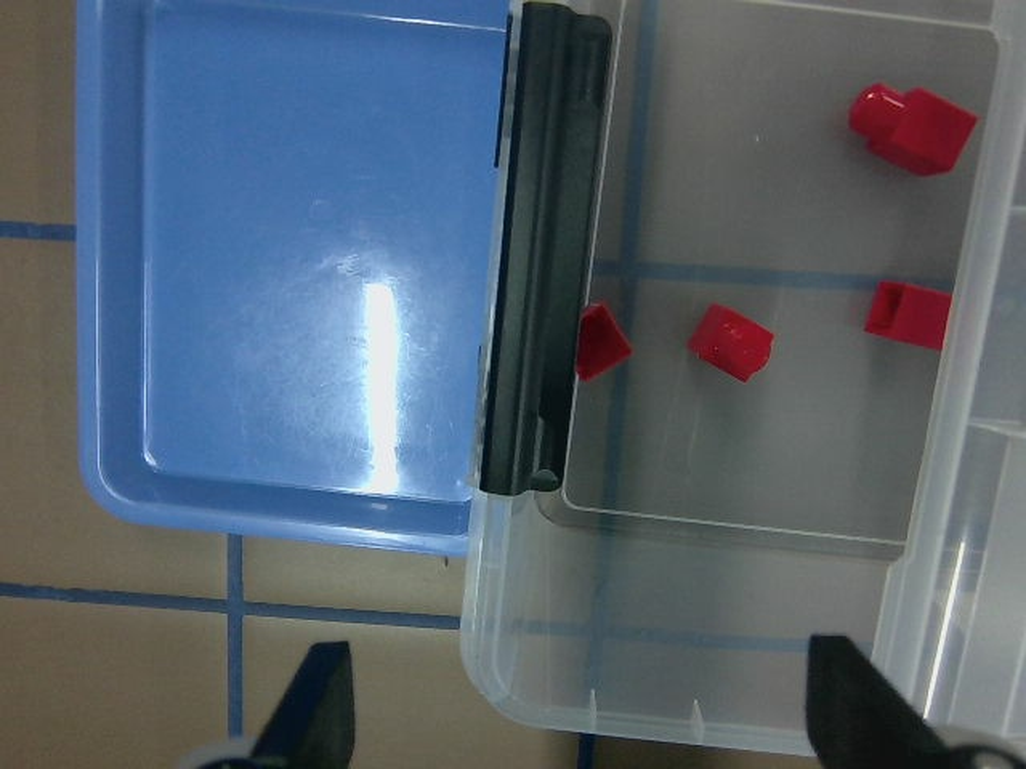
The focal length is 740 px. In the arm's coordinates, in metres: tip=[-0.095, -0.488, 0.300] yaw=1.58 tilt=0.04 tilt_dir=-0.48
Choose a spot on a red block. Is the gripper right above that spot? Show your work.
Red block: pixel (920, 132)
Where the gripper would land: (557, 483)
Error right in the image ≈ 0.197 m
Error up in the image ≈ 0.151 m
Image right, in the arm's axes = (cos(yaw), sin(yaw)) = (cos(1.58), sin(1.58)) = (-0.009, 1.000)
Image up, in the arm's axes = (-sin(yaw), cos(yaw)) = (-1.000, -0.009)
Move = error right * image right + error up * image up = 0.197 * (-0.009, 1.000) + 0.151 * (-1.000, -0.009) = (-0.153, 0.196) m
Goal = tip + move = (-0.095, -0.488) + (-0.153, 0.196) = (-0.248, -0.292) m
Length of the move = sqrt((-0.153)^2 + 0.196^2) = 0.249 m
Lined up (within 0.02 m)? 0.249 >= 0.02, so no
